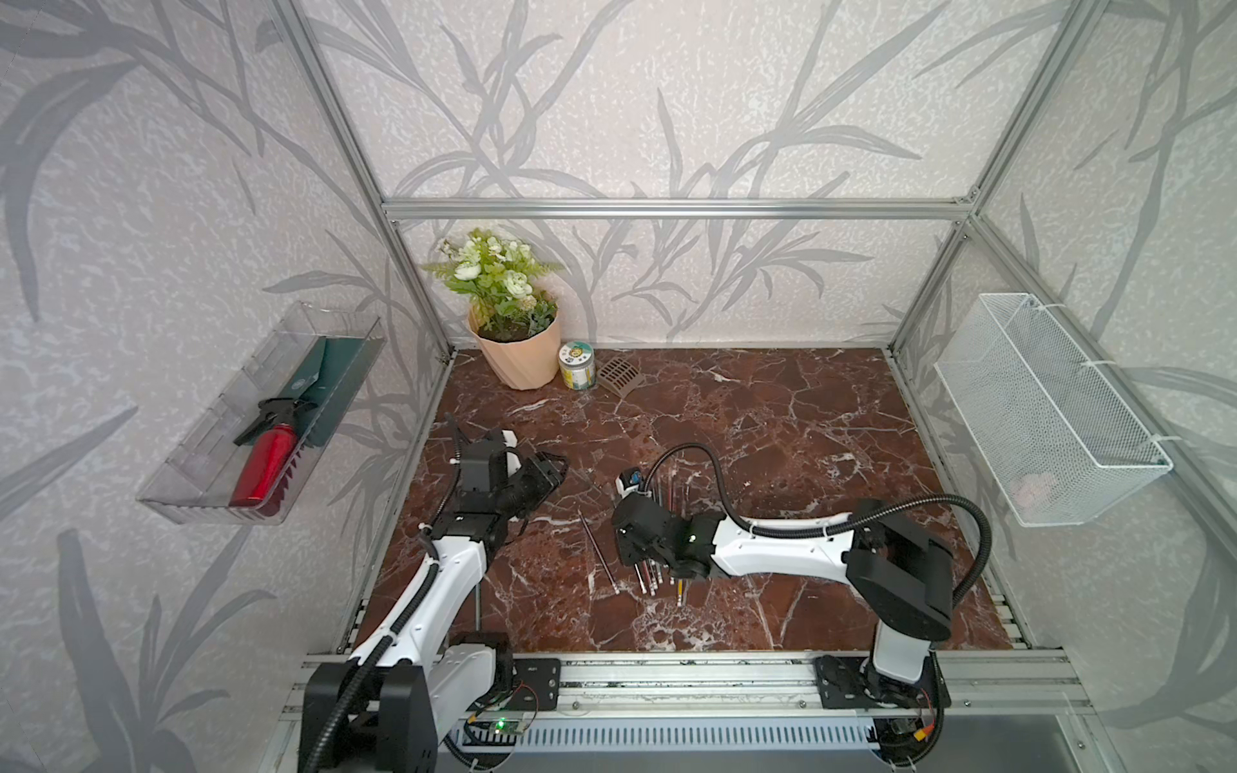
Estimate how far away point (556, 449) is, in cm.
104.3
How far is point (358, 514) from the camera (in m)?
0.923
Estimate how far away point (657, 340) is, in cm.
126.6
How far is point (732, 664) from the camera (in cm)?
78.2
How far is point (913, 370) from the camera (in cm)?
122.2
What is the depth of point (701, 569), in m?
0.610
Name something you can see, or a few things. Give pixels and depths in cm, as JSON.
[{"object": "dark blue pencil thin", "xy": [614, 587], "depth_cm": 84.8}, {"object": "small tin can", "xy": [576, 358], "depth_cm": 109.4}, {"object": "brown drain grate", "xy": [617, 374], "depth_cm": 114.7}, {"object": "terracotta flower pot", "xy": [525, 364], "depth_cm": 104.7}, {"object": "green plant white flowers", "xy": [504, 304], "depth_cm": 100.1}]
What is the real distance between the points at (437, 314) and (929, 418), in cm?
123.2
